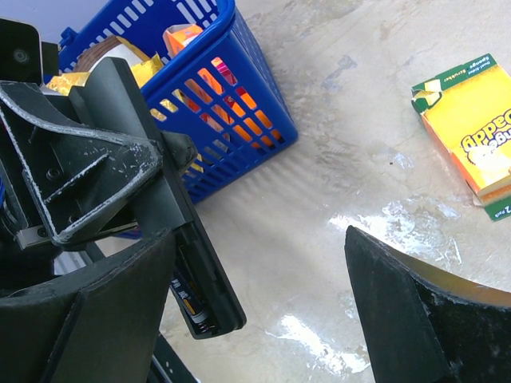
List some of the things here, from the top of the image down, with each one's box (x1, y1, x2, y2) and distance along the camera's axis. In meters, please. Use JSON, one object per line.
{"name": "blue plastic basket", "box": [59, 0, 298, 203], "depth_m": 0.359}
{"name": "orange package", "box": [163, 25, 280, 148], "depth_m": 0.447}
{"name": "yellow package", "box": [412, 54, 511, 219], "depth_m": 0.275}

